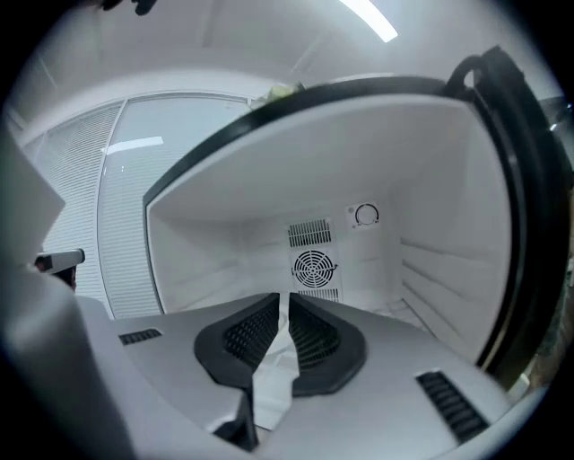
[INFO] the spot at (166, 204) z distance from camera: 5.5in
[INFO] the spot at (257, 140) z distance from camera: 3.2in
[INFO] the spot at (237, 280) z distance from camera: 12.0in
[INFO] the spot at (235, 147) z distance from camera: 3.4in
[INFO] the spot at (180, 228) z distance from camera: 7.6in
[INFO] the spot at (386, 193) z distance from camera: 8.5in
